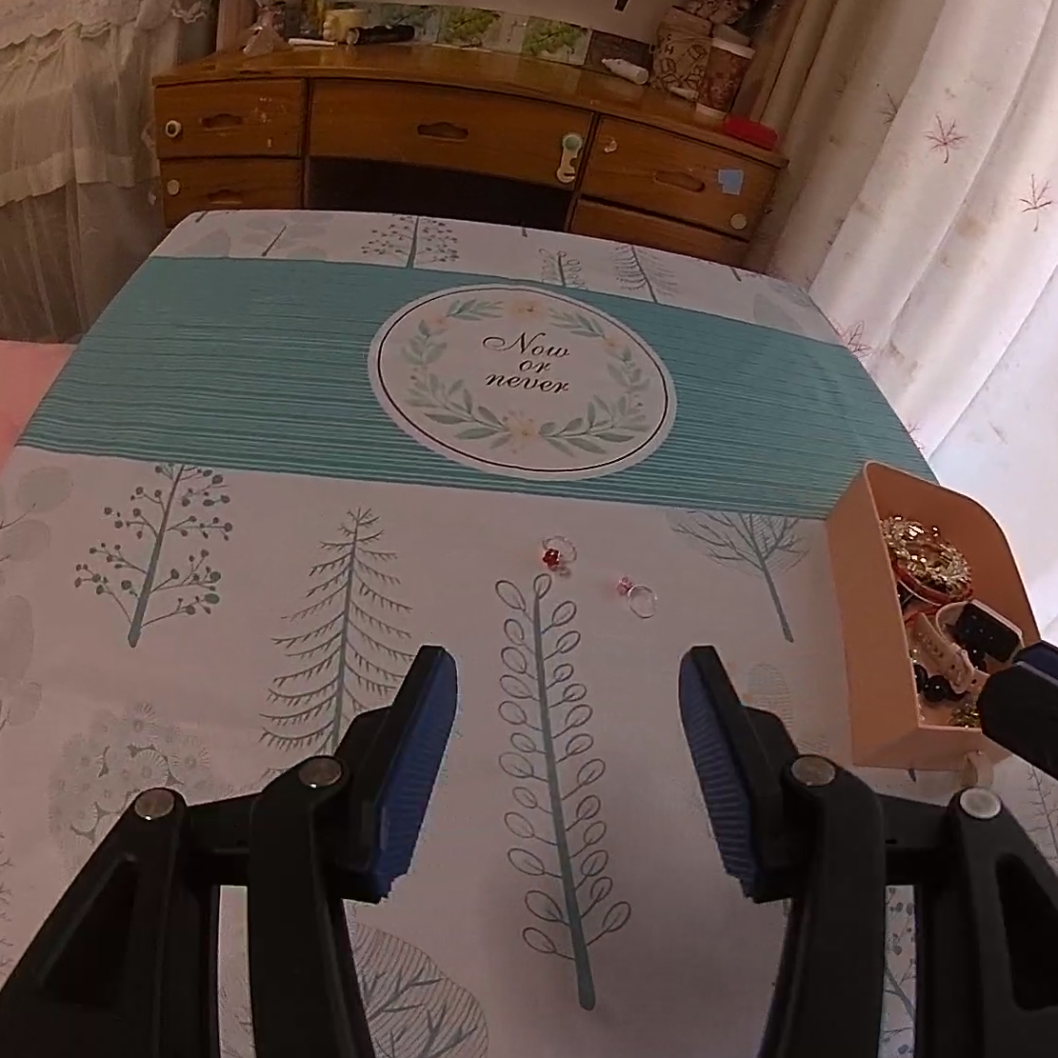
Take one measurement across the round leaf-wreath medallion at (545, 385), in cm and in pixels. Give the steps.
Actual span ≈ 20.4 cm
Edges: (370, 356), (674, 407)
Span in the image = √((674 − 370)² + (407 − 356)²) = 308 px
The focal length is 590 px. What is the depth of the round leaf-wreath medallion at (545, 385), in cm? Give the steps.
Distance from the camera = focal length × actual span ÷ span in the image = 590 × 20.4 ÷ 308 = 39.1 cm
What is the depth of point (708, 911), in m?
0.184
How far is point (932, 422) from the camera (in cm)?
60.4
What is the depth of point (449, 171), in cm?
89.9
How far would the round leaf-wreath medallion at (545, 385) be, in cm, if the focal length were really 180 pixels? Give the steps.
Distance from the camera = focal length × actual span ÷ span in the image = 180 × 20.4 ÷ 308 = 11.9 cm
